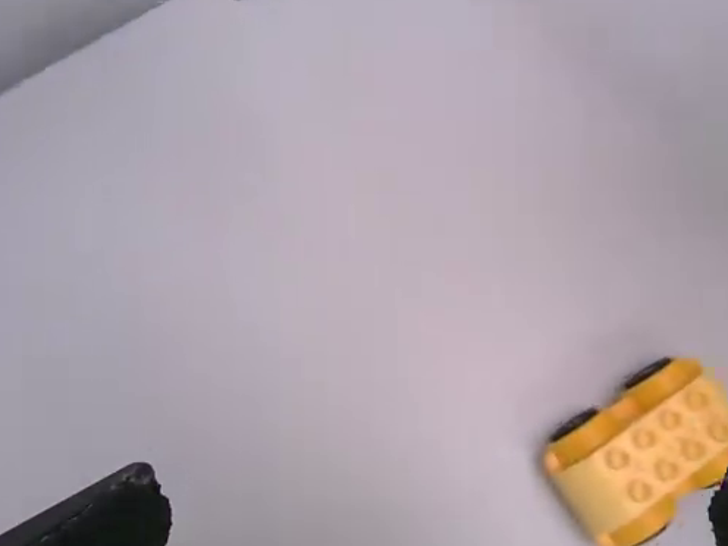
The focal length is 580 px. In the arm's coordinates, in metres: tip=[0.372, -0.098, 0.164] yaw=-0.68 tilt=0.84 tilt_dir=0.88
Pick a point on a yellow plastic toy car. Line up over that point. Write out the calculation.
Yellow plastic toy car: at (624, 460)
Where the gripper would land: (431, 514)
Offset right in the image ~ 0.085 m
Offset up in the image ~ 0.021 m
Image right, in the arm's axes = (cos(yaw), sin(yaw)) = (cos(-0.68), sin(-0.68)) = (0.778, -0.629)
Image up, in the arm's axes = (-sin(yaw), cos(yaw)) = (0.629, 0.778)
Move = offset right * image right + offset up * image up = 0.085 * (0.778, -0.629) + 0.021 * (0.629, 0.778) = (0.079, -0.037) m
Target = tip + move = (0.372, -0.098) + (0.079, -0.037) = (0.451, -0.135) m
Length of the move = sqrt(0.079**2 + (-0.037)**2) = 0.087 m
Lined up already (within 0.02 m)? 0.087 >= 0.02, so no
